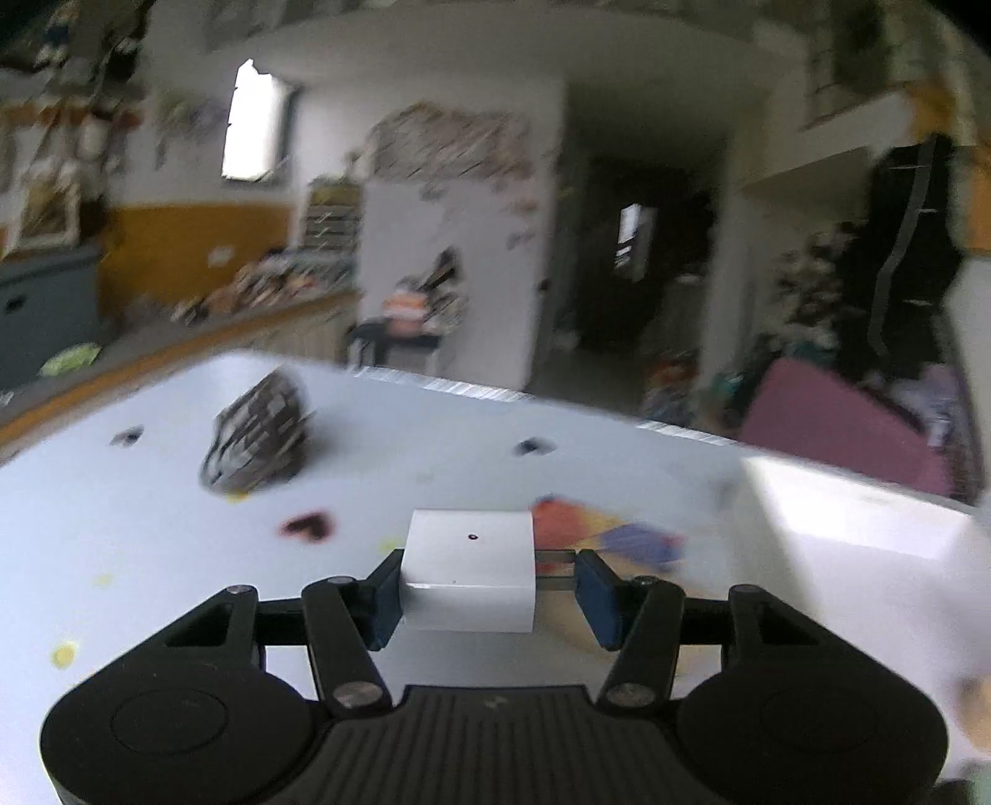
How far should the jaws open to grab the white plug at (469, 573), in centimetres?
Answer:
3.9 cm
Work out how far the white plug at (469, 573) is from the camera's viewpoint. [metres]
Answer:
0.129 m
